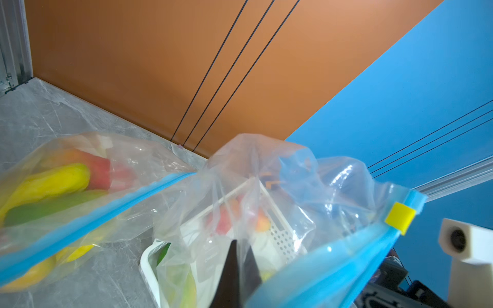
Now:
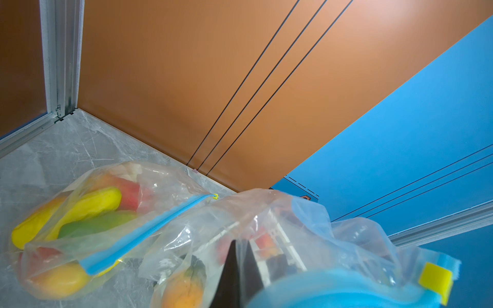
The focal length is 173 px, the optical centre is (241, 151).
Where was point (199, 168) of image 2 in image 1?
[184, 143]
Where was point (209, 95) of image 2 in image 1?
[187, 56]
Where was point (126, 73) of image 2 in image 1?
[86, 30]
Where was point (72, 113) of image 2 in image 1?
[26, 82]
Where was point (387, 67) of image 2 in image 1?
[387, 15]
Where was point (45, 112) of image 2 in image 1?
out of view
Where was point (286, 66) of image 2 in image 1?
[274, 16]
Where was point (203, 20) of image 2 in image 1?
out of view
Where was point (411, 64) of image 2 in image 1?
[413, 11]
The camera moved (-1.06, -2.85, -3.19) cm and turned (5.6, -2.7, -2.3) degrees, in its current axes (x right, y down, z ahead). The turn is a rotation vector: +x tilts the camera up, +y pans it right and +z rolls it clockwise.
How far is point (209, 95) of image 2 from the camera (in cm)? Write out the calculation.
In image 1: (187, 56)
Lens distortion: small, but non-square pixels can throw off triangulation
Estimated depth ≈ 42.1 cm
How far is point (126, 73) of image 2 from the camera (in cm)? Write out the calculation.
In image 1: (86, 30)
Lens distortion: small, but non-square pixels can throw off triangulation
Estimated depth ≈ 40.3 cm
